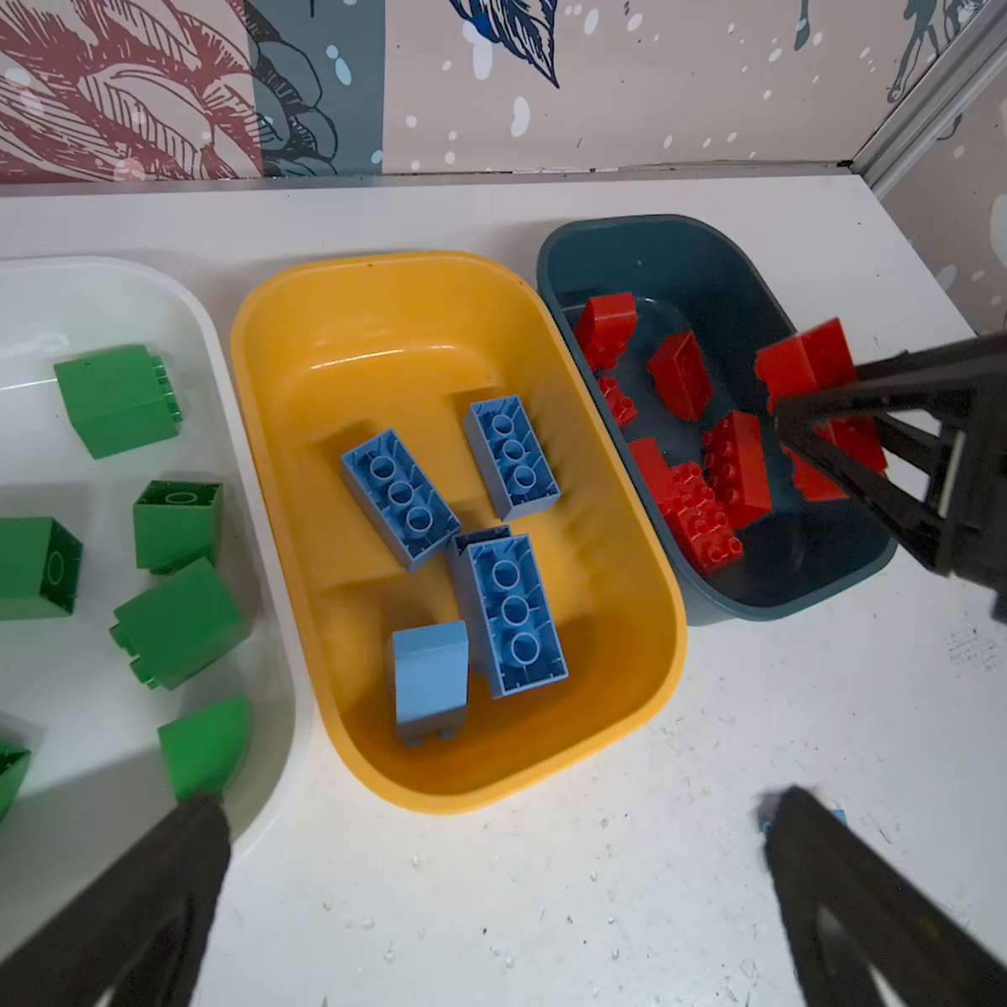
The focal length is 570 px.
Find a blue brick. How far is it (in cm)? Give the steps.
Pixel: (416, 522)
Opposite edges: (360, 445), (436, 552)
Size in pixels = sqrt((436 - 360)^2 + (552 - 445)^2) = 131 px
Real size ≈ 6.6 cm
Depth = focal length * real size / size in pixels = 570 * 6.6 / 131 = 28.7 cm
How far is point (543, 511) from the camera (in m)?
0.323
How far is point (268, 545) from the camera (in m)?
0.221
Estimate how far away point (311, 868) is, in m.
0.237
